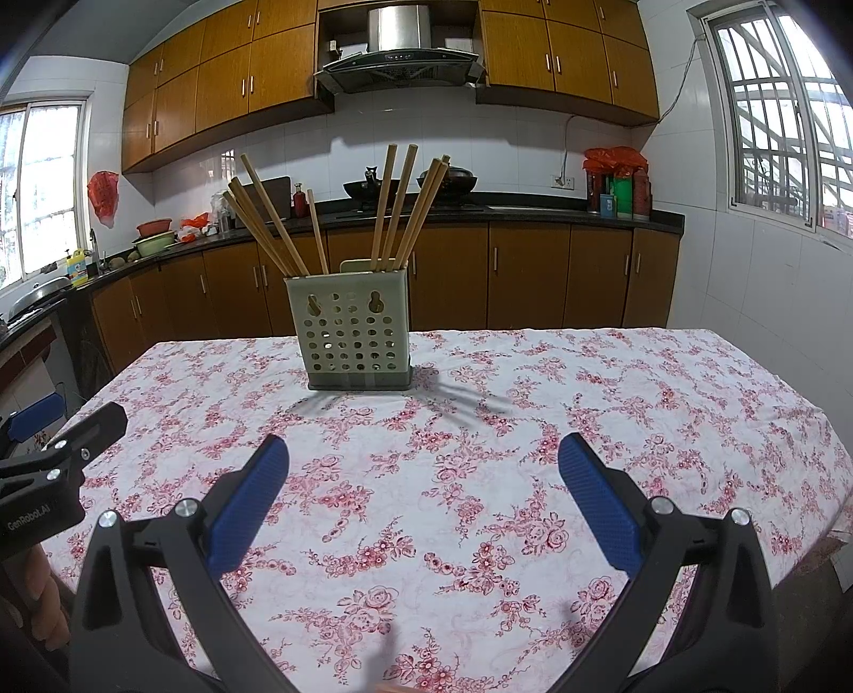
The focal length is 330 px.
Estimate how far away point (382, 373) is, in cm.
37.9
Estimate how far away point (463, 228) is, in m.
1.424
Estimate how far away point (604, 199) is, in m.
1.589
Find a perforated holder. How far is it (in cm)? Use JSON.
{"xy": [351, 319], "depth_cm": 34.6}
